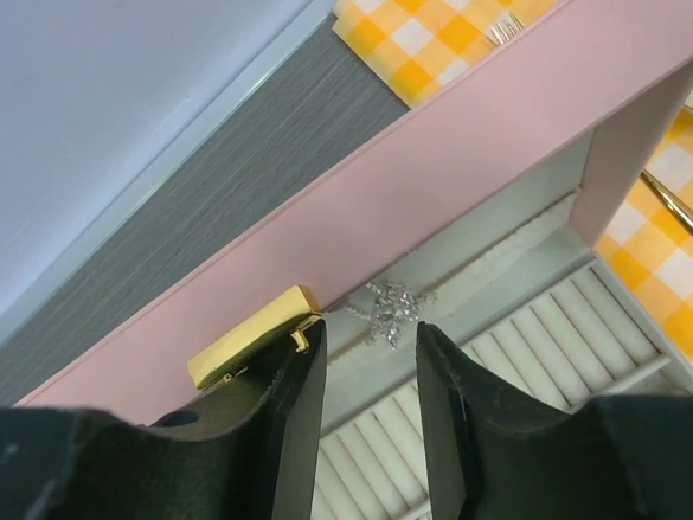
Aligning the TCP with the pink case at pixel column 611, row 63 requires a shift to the right.
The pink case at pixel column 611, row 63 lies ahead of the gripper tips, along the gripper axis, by 1.9 centimetres.
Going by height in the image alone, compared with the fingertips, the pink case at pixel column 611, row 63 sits higher.
